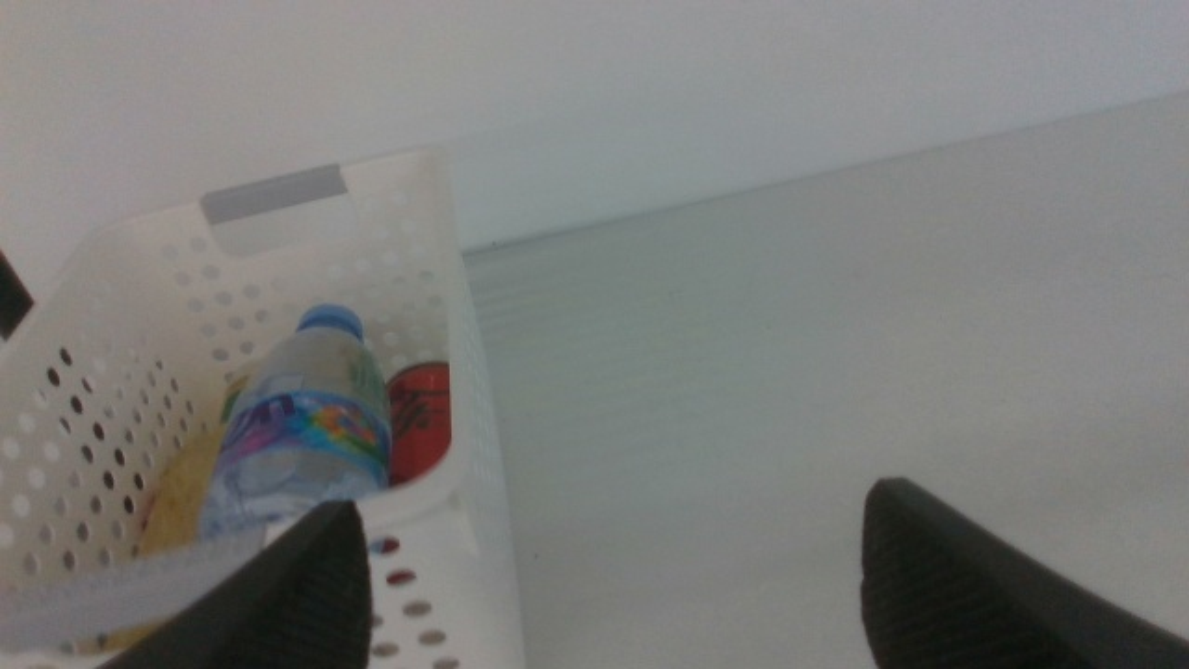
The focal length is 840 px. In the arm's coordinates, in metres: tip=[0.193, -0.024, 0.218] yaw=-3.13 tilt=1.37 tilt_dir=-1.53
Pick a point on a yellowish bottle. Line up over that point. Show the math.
Yellowish bottle: at (177, 502)
Going straight down, the gripper lands: below the picture
Error right in the picture: about -0.235 m
Error up in the picture: about 0.224 m
Picture right, in the arm's axes = (cos(yaw), sin(yaw)) = (cos(-3.13), sin(-3.13)) = (-1.000, -0.012)
Picture up, in the arm's axes = (-sin(yaw), cos(yaw)) = (0.012, -1.000)
Move = error right * picture right + error up * picture up = -0.235 * (-1.000, -0.012) + 0.224 * (0.012, -1.000) = (0.238, -0.221) m
Goal = tip + move = (0.193, -0.024) + (0.238, -0.221) = (0.431, -0.245) m
Distance to move = sqrt(0.238^2 + (-0.221)^2) = 0.325 m
Lined up already (within 0.02 m)? 0.325 >= 0.02, so no
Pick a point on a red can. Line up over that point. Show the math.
Red can: at (422, 413)
Going straight down, the gripper lands: below the picture
Error right in the picture: about -0.111 m
Error up in the picture: about 0.244 m
Picture right, in the arm's axes = (cos(yaw), sin(yaw)) = (cos(-3.13), sin(-3.13)) = (-1.000, -0.012)
Picture up, in the arm's axes = (-sin(yaw), cos(yaw)) = (0.012, -1.000)
Move = error right * picture right + error up * picture up = -0.111 * (-1.000, -0.012) + 0.244 * (0.012, -1.000) = (0.114, -0.243) m
Goal = tip + move = (0.193, -0.024) + (0.114, -0.243) = (0.307, -0.267) m
Distance to move = sqrt(0.114^2 + (-0.243)^2) = 0.268 m
Lined up already (within 0.02 m)? 0.268 >= 0.02, so no
